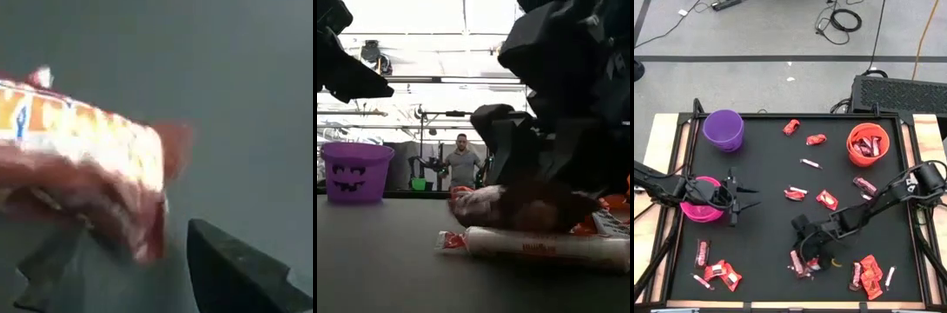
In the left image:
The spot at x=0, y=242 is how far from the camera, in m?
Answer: About 0.102 m.
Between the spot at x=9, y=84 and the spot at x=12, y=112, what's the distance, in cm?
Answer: About 0.8 cm.
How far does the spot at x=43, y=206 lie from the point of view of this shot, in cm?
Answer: About 10.1 cm.
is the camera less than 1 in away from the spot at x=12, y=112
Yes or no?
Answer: No.
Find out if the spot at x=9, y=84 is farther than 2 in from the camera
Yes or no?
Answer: Yes.
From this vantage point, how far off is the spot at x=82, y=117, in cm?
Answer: About 9.4 cm.
